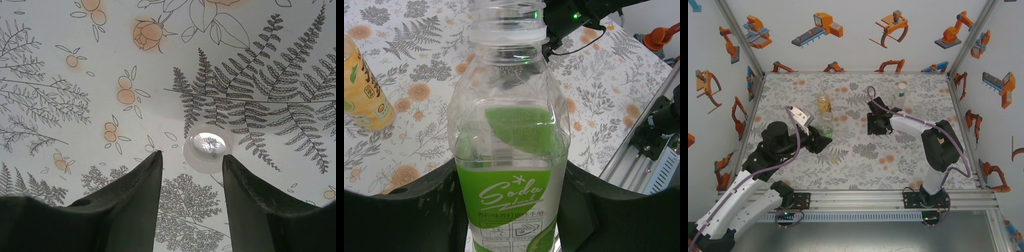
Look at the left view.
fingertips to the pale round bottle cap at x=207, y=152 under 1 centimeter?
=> no
